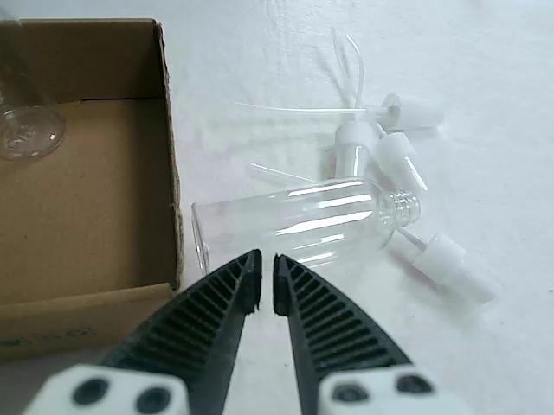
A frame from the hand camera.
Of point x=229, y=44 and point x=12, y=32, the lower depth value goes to point x=12, y=32.
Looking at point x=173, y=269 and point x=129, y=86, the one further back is point x=129, y=86.
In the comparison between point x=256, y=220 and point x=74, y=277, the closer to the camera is point x=74, y=277.
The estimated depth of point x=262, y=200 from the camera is twenty-two centimetres.
